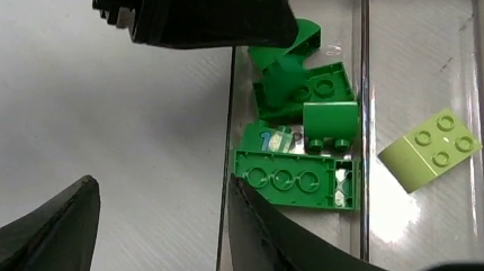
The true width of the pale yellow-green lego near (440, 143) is 1.2 inches.
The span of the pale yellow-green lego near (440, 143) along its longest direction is 2.0 inches.
